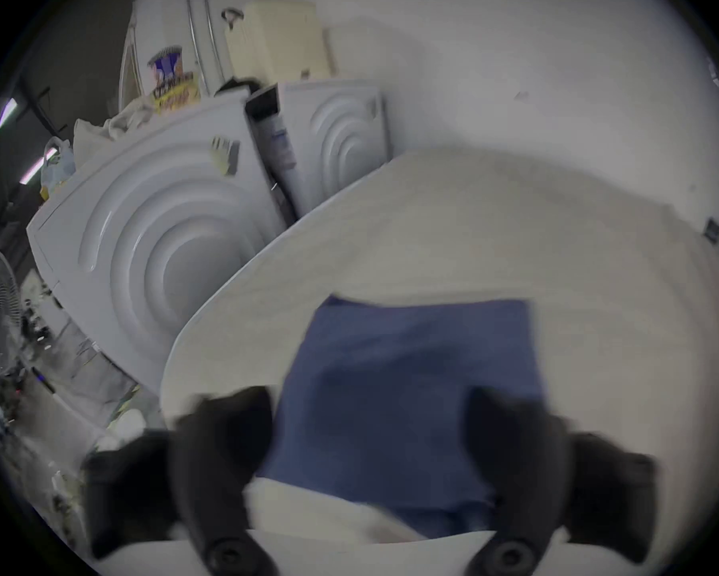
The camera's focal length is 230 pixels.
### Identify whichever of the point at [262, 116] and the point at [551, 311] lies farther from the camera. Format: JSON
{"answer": "point at [262, 116]"}

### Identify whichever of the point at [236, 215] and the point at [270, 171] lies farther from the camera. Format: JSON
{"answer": "point at [270, 171]"}

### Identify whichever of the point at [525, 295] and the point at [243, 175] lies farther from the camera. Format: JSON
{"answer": "point at [243, 175]"}

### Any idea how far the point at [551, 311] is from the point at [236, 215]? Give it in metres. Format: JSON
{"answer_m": 0.634}

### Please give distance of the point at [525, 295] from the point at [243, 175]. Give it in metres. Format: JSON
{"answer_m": 0.609}

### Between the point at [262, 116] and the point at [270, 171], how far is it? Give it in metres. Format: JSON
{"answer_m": 0.179}

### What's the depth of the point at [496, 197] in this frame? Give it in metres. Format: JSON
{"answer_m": 0.413}

